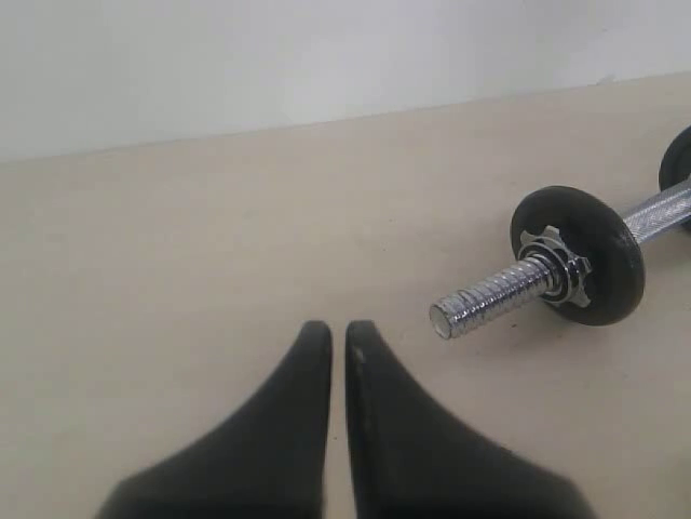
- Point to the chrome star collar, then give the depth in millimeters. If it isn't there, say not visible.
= 558,265, 296 mm
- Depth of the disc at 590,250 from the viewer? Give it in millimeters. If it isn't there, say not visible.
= 290
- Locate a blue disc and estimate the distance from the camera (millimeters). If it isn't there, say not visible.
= not visible
